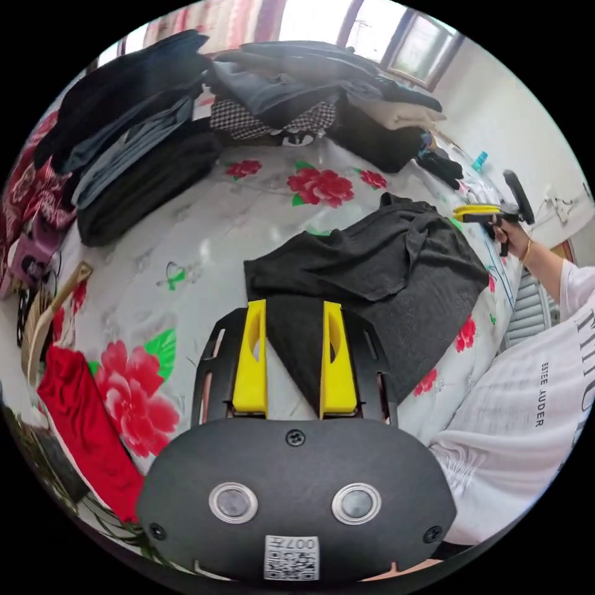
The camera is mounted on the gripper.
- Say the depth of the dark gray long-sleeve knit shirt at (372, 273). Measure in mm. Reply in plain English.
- The dark gray long-sleeve knit shirt at (372, 273) appears at a camera distance of 265 mm.
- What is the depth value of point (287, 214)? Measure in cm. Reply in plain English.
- The range from the camera to point (287, 214) is 28.8 cm.
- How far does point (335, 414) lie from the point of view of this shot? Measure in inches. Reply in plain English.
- Measured from the camera, point (335, 414) is 2.4 in away.
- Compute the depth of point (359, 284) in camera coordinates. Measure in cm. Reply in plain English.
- From the viewpoint of this photo, point (359, 284) is 25.9 cm away.
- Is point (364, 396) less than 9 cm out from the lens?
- yes
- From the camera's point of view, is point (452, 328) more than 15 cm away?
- yes
